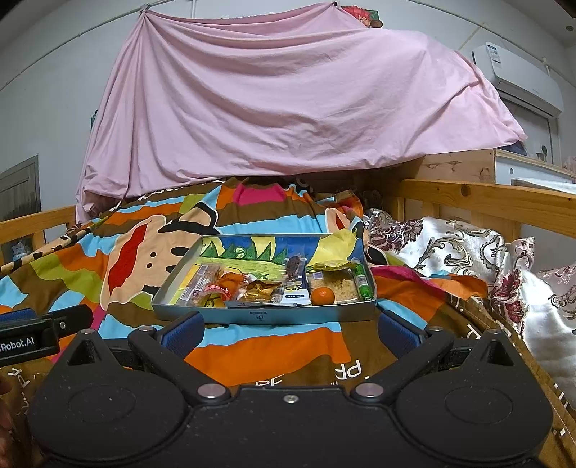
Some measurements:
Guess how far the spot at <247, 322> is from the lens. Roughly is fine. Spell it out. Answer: Thirty-eight centimetres
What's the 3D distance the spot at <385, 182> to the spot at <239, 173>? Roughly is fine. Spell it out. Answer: Forty-six centimetres
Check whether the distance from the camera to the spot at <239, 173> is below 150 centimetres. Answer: Yes
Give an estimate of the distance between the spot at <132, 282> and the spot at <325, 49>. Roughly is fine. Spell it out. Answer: Eighty-three centimetres
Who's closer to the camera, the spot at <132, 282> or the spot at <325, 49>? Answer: The spot at <132, 282>
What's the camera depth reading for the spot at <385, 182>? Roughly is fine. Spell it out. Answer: Eighty-three centimetres
